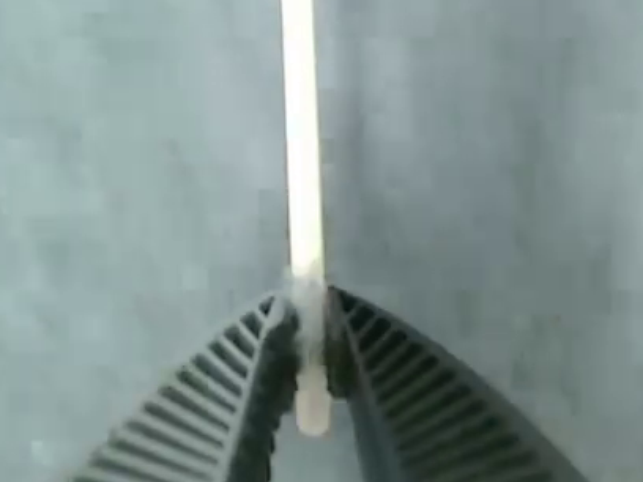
> Using depth, how far is the surface at (364, 2) from the surface at (345, 37)?
1.0cm
> Using depth, how far is the surface at (615, 459) from the surface at (511, 30)?
10.2cm
> Using depth, how far is the surface at (364, 46) from the surface at (230, 424)?
10.0cm
> Along the viewing direction, how far away is the surface at (364, 2)?
16.6cm
> Camera-to-surface at (364, 46) range?
16.5cm
> Is it the surface at (615, 459) or the surface at (230, 424) that's farther from the camera?
the surface at (615, 459)
